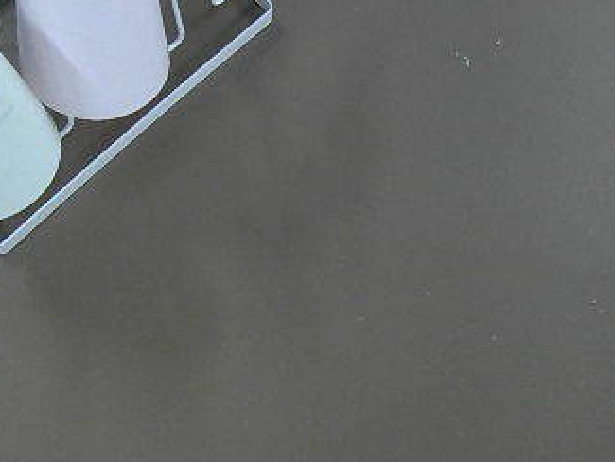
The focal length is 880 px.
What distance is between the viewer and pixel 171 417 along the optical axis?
0.507 m

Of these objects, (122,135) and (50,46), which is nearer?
(50,46)

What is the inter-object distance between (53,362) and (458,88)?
0.306m

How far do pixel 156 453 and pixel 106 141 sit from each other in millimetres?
192

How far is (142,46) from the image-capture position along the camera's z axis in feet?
1.462

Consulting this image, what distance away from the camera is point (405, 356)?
1.729ft

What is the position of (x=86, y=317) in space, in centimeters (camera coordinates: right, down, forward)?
(-13.0, 5.1, 52.0)

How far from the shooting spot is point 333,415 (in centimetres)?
51.4

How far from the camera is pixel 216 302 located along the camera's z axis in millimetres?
529

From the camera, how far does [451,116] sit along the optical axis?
0.573m

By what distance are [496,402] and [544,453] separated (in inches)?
1.63

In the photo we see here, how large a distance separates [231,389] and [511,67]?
27.9cm

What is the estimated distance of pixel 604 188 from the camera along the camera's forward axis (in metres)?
0.567

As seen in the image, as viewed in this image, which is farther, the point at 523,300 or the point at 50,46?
the point at 523,300

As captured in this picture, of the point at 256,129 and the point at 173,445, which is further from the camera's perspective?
the point at 256,129

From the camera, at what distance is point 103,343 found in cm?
51.6

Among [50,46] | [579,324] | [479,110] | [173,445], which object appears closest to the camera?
[50,46]

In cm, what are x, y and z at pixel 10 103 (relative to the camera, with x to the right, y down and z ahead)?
(-13.3, -5.7, 40.6)

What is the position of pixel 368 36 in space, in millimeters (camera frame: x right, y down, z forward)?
(40, -126, 585)

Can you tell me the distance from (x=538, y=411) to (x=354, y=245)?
151 millimetres

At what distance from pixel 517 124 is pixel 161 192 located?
232 mm

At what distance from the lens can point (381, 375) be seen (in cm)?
52.3

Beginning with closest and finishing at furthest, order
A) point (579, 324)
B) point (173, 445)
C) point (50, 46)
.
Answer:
point (50, 46) → point (173, 445) → point (579, 324)
